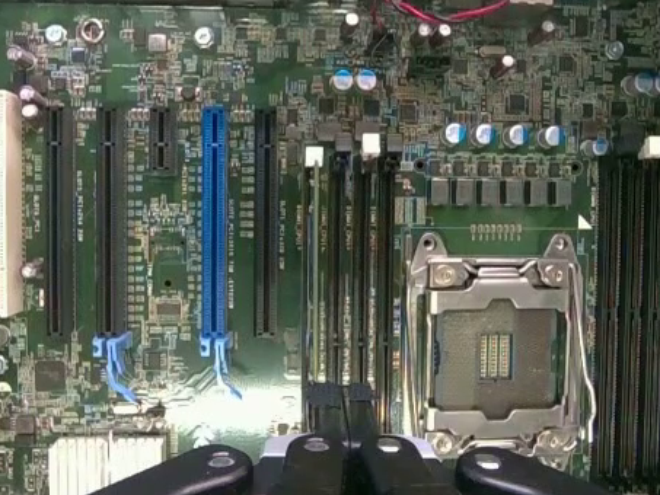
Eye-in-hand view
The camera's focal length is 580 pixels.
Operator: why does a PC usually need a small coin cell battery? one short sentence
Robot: It keeps the real-time clock running when the power is off.
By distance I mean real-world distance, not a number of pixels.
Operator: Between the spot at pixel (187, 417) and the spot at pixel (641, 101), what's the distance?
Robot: 234 mm
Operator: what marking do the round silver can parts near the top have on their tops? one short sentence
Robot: Their silver tops have a blue patch on one side.
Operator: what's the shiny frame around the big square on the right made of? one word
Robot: Metal
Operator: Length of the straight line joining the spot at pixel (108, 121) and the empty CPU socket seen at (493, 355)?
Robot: 182 mm
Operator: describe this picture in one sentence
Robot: A top-down view of a green computer motherboard with an empty CPU socket, memory slots and expansion slots, with black gripper fingers at the bottom edge.
